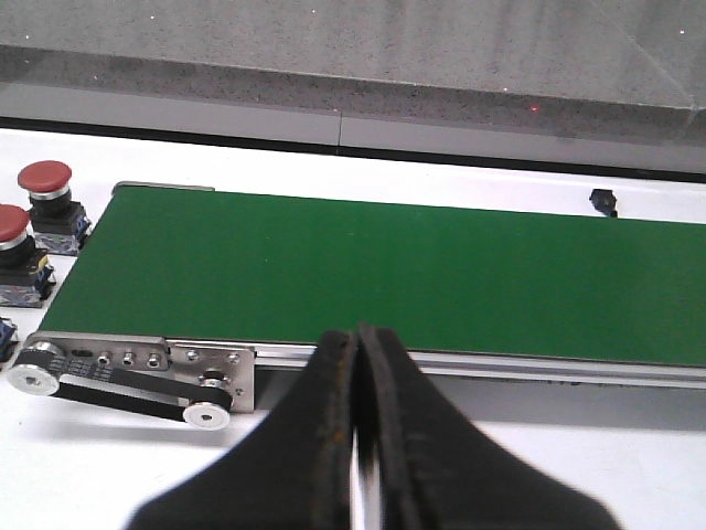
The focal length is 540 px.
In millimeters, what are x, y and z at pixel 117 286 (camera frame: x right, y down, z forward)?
(-152, 30, 350)

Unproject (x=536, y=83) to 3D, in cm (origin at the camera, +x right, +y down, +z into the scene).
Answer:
(19.7, -16.9, 58.7)

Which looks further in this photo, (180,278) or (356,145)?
(356,145)

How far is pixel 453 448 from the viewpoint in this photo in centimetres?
7.1

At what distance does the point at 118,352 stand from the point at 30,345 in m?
0.047

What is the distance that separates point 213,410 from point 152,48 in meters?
0.404

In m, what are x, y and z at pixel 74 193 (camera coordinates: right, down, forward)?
(-0.270, -0.045, 0.526)

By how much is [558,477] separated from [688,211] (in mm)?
386

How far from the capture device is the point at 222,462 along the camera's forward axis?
0.068m

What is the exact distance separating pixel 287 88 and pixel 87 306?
0.320 m

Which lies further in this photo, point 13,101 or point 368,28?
point 368,28

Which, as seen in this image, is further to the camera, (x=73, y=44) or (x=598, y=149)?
(x=598, y=149)

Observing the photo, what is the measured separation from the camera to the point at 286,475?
6.5 centimetres

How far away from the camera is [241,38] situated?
0.605 meters

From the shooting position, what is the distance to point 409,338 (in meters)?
0.339

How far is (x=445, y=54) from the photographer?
2.058 feet

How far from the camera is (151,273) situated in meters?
0.361

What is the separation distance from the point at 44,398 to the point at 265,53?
15.34 inches

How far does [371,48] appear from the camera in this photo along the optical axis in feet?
2.044

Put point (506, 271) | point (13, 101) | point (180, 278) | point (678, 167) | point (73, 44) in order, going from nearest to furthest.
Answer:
point (180, 278) < point (506, 271) < point (73, 44) < point (13, 101) < point (678, 167)

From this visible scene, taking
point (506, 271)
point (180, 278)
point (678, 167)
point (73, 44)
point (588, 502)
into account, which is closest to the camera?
point (588, 502)

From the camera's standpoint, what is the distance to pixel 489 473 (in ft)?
0.215

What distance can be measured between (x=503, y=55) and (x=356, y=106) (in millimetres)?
199
